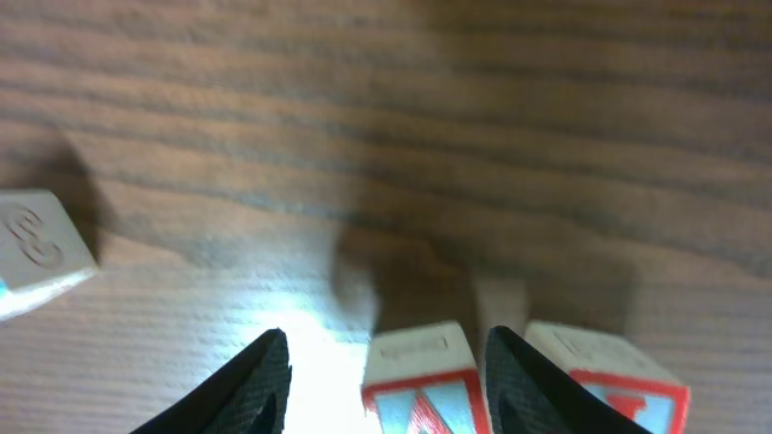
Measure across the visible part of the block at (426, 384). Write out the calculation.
Real size ≈ 2.9 cm
Edges: (362, 396), (477, 376)
Apparent size = √((477 − 362)² + (396 − 376)²) = 117 px
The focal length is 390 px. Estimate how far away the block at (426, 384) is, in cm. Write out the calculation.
Depth = focal length × real size / apparent size = 390 × 2.9 / 117 = 9.7 cm
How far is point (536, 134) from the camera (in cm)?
11.9
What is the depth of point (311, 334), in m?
0.127
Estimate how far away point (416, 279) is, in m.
0.124
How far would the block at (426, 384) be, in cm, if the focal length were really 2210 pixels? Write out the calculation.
Depth = focal length × real size / apparent size = 2210 × 2.9 / 117 = 54.8 cm
